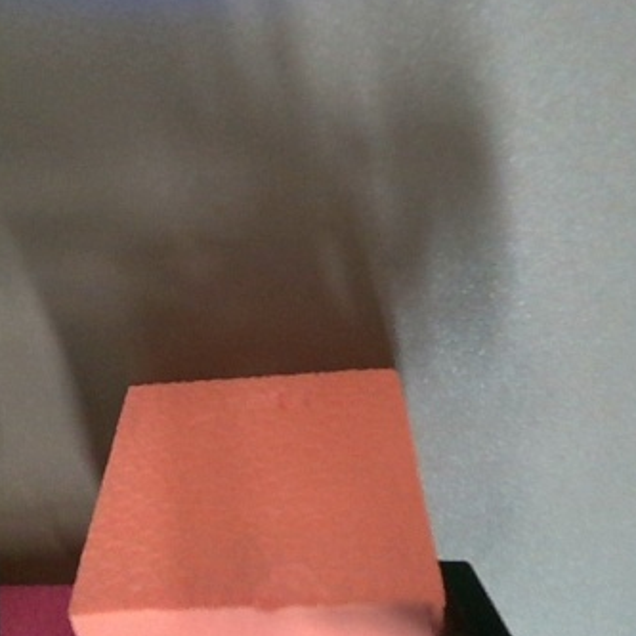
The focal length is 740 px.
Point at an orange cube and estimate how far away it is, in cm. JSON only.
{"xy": [256, 560], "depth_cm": 12.1}
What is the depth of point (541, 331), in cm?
15.3
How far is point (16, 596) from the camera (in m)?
0.199
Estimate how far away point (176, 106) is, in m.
0.128
